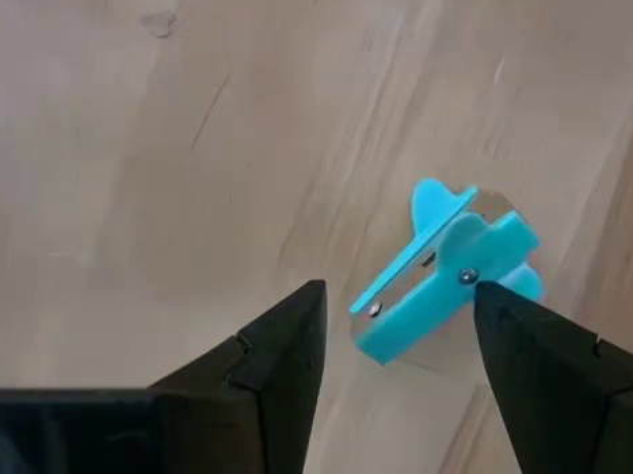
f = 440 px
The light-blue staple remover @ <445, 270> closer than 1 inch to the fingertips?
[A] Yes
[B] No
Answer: A
